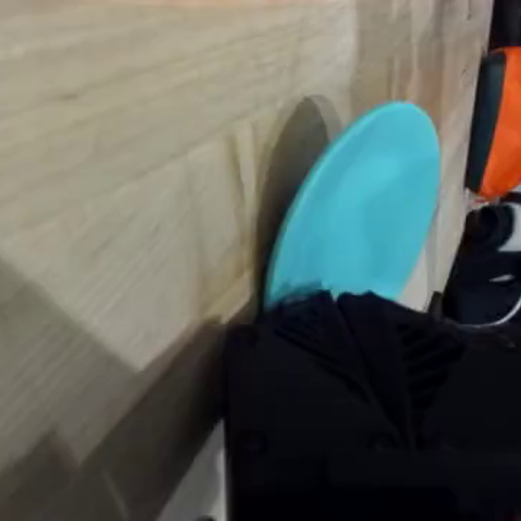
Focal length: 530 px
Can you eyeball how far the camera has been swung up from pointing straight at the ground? about 67°
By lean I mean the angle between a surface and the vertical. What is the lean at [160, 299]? about 90°
